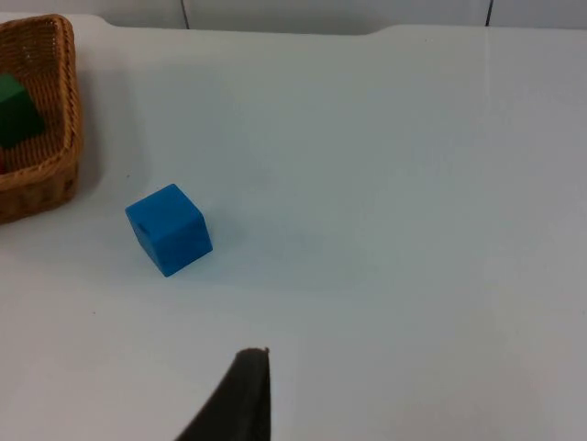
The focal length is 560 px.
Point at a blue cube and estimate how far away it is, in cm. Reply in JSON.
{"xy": [168, 224], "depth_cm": 46.2}
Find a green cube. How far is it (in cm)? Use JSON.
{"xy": [21, 121], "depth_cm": 59.2}
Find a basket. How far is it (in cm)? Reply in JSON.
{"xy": [38, 50], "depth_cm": 68.0}
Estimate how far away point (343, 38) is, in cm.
70.8
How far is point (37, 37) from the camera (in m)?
0.672
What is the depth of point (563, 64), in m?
0.639
